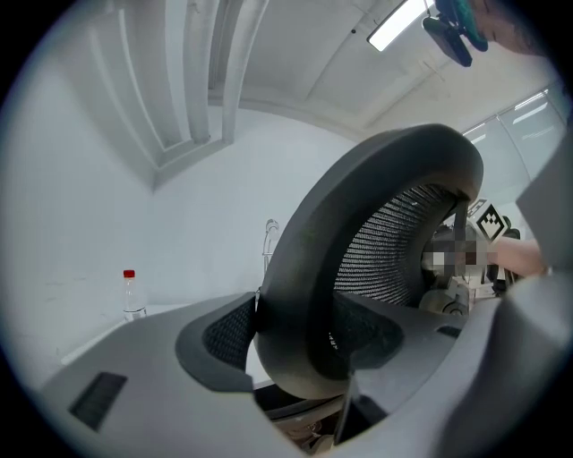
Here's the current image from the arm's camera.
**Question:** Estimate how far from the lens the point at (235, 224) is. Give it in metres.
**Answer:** 0.813m

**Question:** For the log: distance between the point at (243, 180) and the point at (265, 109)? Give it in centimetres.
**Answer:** 118.8cm

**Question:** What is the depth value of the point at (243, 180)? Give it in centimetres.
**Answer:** 89.7cm

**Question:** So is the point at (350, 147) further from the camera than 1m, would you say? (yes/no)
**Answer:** yes

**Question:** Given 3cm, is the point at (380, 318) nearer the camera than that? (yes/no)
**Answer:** no

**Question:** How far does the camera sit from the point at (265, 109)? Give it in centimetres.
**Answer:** 132.2cm

